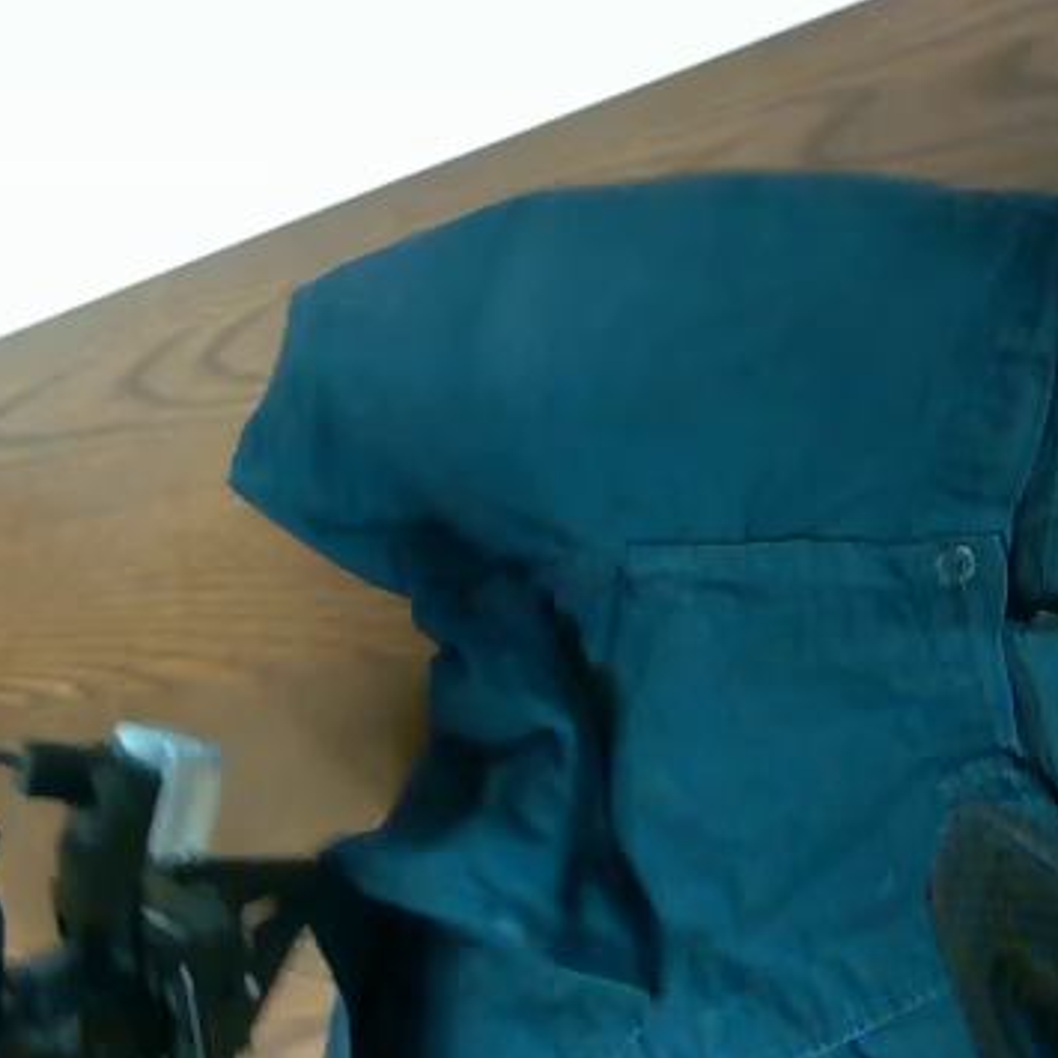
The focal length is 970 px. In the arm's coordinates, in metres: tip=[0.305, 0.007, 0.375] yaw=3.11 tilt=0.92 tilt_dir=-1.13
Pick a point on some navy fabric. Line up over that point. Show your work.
Navy fabric: pixel (719, 424)
Going straight down, the gripper lands at: (922, 889)
Offset right in the image: about -0.064 m
Offset up in the image: about 0.229 m
Image right, in the arm's axes = (cos(yaw), sin(yaw)) = (cos(3.11), sin(3.11)) = (-1.000, 0.032)
Image up, in the arm's axes = (-sin(yaw), cos(yaw)) = (-0.032, -1.000)
Move = offset right * image right + offset up * image up = -0.064 * (-1.000, 0.032) + 0.229 * (-0.032, -1.000) = (0.057, -0.231) m
New position = tip + move = (0.305, 0.007) + (0.057, -0.231) = (0.362, -0.224) m
Length of the move = sqrt(0.057^2 + (-0.231)^2) = 0.238 m
Lined up already (within 0.02 m)? 0.238 >= 0.02, so no
